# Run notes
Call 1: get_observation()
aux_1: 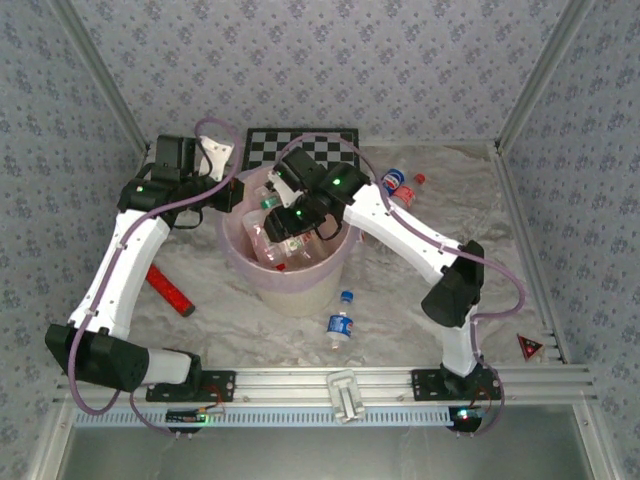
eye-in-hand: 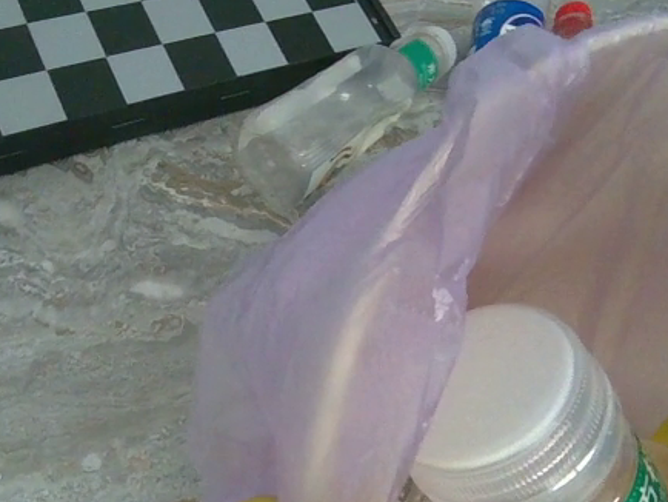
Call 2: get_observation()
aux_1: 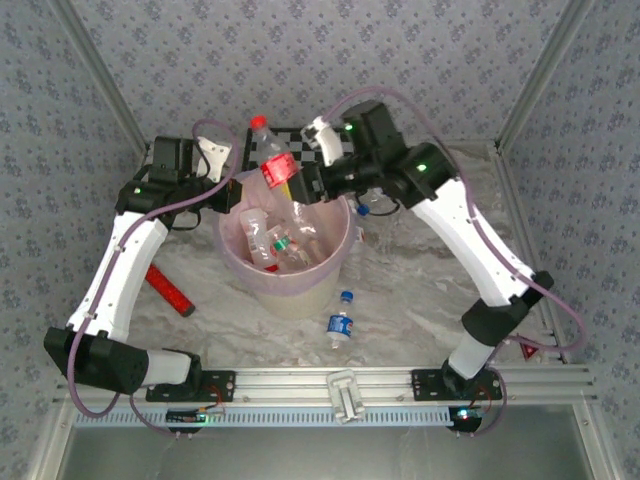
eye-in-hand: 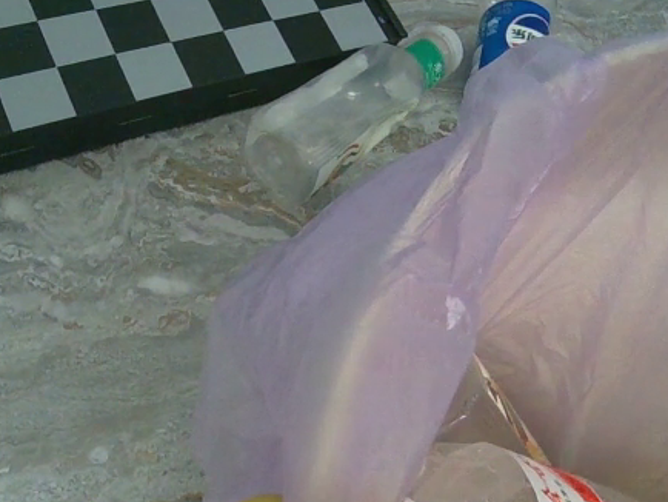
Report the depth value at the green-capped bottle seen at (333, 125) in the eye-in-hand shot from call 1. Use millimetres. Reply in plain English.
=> Around 412 mm.
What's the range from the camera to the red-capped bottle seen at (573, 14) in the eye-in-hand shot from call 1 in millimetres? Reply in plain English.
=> Close to 515 mm.
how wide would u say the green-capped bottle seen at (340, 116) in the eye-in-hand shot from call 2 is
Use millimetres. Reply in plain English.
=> Roughly 63 mm.
